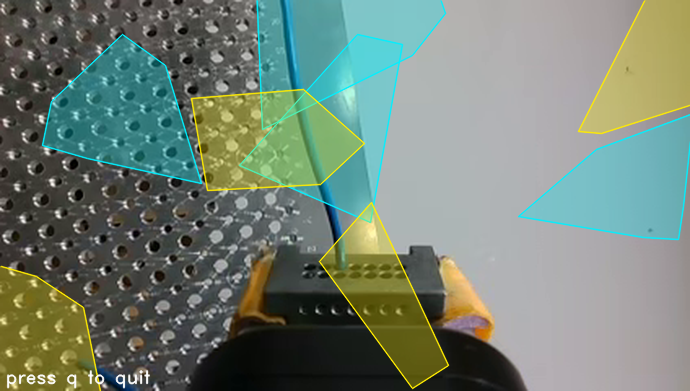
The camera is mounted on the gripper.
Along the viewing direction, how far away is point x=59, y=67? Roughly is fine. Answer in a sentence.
Point x=59, y=67 has a depth from the camera of 12 in.

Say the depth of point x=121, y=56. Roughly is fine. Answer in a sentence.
The camera sees point x=121, y=56 at a depth of 13 in.

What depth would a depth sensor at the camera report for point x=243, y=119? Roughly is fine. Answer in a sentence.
In this image, the depth of point x=243, y=119 is roughly 13 in.

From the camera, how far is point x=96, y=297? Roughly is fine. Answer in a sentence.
From the lens, point x=96, y=297 is about 12 in away.

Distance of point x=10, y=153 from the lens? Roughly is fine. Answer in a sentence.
Point x=10, y=153 lies at roughly 12 in from the camera.

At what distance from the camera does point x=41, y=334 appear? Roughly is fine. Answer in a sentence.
Looking through the camera, point x=41, y=334 is about 12 in away.

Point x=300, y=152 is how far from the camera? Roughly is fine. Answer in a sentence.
From the viewpoint of this photo, point x=300, y=152 is 14 in away.

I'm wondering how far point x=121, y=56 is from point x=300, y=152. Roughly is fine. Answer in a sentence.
The distance of point x=300, y=152 from point x=121, y=56 is about 5 in.

